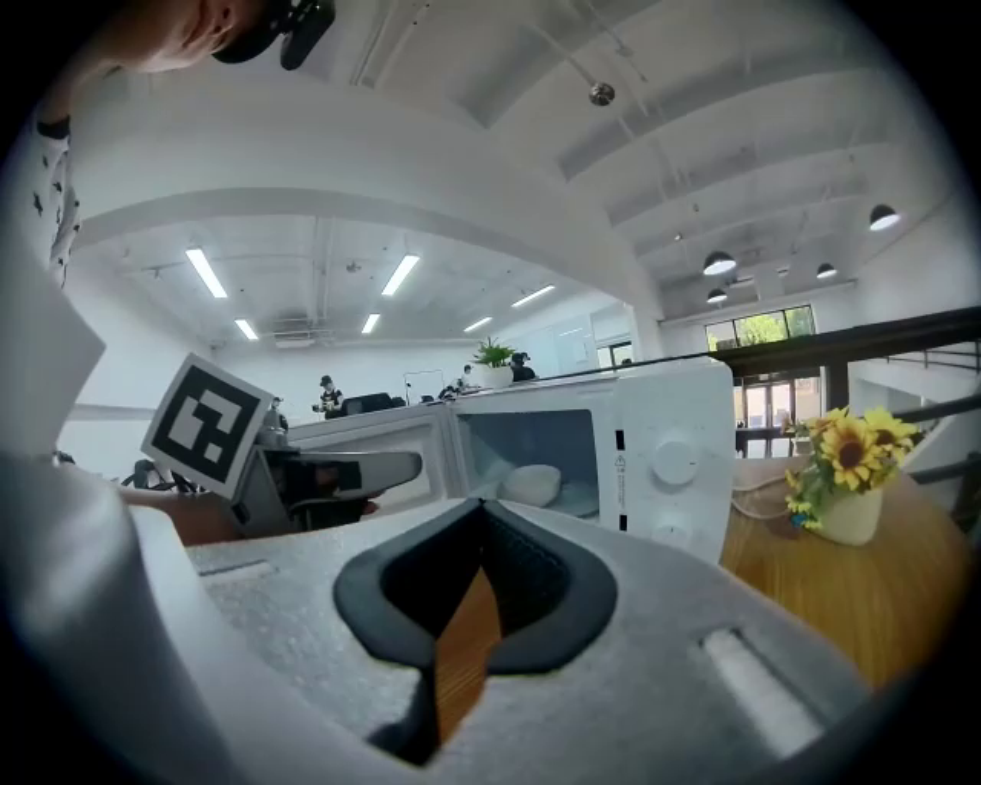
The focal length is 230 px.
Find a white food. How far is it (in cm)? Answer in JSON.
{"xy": [532, 483], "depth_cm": 37.6}
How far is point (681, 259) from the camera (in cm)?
356.5
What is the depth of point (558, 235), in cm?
208.1
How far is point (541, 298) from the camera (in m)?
4.78
